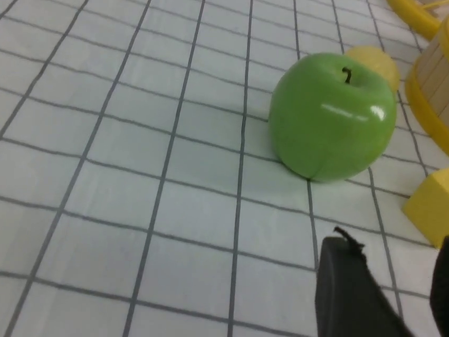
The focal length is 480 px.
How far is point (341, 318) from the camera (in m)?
0.08
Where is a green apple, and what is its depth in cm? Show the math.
Location: (333, 101)
Edge pixels: (297, 173), (362, 64)
Apparent size = sqrt((362 - 297)^2 + (173 - 64)^2) = 127 px
Real size ≈ 7.9 cm
Distance = focal length * real size / apparent size = 480 * 7.9 / 127 = 29.9 cm
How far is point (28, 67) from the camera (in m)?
0.32
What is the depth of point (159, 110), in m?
0.33
